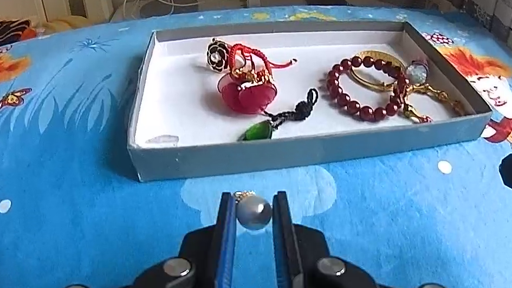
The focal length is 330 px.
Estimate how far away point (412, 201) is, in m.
0.208
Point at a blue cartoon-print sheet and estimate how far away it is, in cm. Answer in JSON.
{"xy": [50, 198], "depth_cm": 20.5}
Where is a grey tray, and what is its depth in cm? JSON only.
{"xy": [310, 144], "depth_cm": 21.6}
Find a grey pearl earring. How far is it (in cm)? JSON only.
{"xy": [254, 214], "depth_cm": 12.3}
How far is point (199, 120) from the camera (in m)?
0.265
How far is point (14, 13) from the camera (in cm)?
75.0
